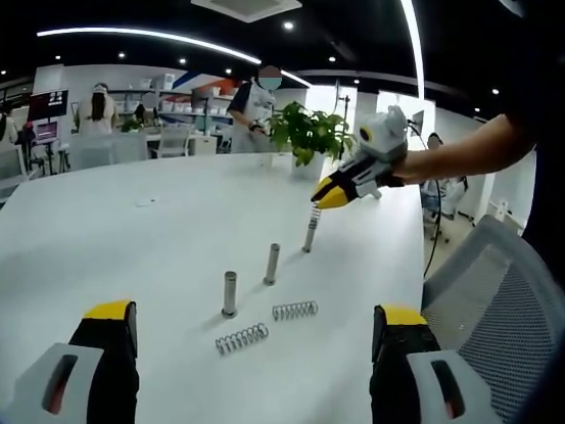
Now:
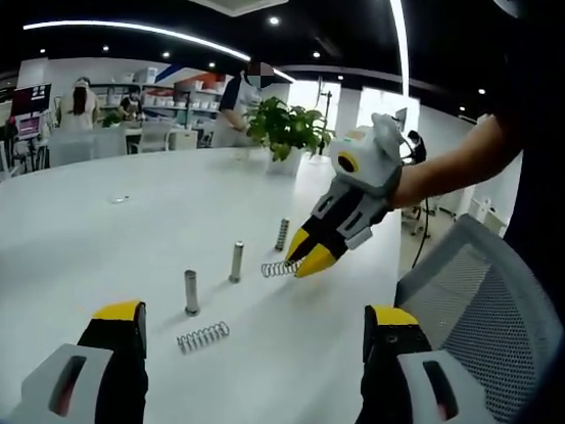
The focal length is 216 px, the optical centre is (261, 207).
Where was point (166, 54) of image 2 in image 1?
[182, 61]
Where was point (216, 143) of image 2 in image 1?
[235, 149]
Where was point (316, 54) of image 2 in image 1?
[331, 59]
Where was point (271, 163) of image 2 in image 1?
[294, 168]
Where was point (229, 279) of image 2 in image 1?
[263, 281]
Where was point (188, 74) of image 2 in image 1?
[205, 80]
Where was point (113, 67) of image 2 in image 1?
[130, 74]
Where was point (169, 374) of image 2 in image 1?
[206, 376]
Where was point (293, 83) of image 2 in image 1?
[310, 87]
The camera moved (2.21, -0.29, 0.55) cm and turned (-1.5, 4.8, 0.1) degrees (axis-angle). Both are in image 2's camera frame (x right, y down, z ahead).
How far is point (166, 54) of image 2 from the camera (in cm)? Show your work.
Same point in image 1: (182, 61)
Lens distortion: too large to triangulate
Depth ≈ 383.4 cm
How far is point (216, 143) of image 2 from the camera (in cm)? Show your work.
Same point in image 1: (235, 149)
Lens distortion: small
Without the rotation = (235, 149) rotated by (1.5, -4.8, -0.1) degrees = (216, 142)
Shift in y = 142 − 143 = -1 px, too small to triangulate
Depth ≈ 166.9 cm
